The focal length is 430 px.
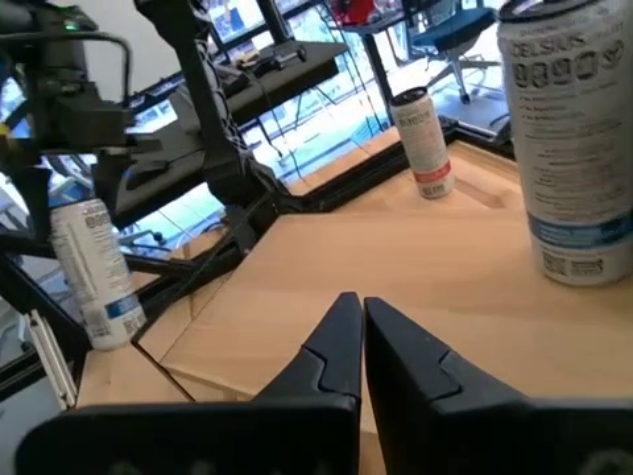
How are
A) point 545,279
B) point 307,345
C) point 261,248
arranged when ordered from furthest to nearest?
point 261,248, point 545,279, point 307,345

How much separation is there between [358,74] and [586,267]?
10.656 feet

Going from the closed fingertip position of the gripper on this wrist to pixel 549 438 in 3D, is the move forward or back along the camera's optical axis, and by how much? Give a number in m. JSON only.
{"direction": "back", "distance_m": 0.074}

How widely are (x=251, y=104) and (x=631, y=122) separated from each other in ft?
3.079

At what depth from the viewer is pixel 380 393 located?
0.083 metres

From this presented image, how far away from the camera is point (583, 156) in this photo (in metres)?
0.191

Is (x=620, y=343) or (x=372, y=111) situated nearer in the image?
(x=620, y=343)

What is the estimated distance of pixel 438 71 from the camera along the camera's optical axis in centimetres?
307.8

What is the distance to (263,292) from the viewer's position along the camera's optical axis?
373 mm

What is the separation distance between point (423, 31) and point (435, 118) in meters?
2.727

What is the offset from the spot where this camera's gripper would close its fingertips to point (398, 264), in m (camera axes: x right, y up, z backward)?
(0.050, -0.003, -0.221)

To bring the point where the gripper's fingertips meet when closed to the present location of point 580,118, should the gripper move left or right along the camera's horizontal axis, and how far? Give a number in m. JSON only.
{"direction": "right", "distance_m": 0.101}

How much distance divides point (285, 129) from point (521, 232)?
3267 mm

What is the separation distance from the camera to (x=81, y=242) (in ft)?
1.410

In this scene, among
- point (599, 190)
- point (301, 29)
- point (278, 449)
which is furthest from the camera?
point (301, 29)

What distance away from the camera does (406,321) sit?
8.7cm

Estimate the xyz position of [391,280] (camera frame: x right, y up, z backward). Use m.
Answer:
(0.056, -0.032, -0.321)

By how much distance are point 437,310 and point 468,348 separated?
1.48 inches

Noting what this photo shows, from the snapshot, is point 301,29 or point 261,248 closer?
point 261,248

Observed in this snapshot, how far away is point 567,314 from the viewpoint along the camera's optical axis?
0.775 ft

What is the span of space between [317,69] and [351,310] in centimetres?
104.7

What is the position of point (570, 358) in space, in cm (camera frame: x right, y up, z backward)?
(13.2, -6.3, -21.6)

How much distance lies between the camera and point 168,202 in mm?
1046

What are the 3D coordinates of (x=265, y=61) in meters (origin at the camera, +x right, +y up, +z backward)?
(-0.133, 0.462, -1.125)

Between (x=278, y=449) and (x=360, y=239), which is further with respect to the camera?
(x=360, y=239)

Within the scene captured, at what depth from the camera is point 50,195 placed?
1.410 feet

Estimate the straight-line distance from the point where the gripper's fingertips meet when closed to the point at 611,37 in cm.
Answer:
14.8
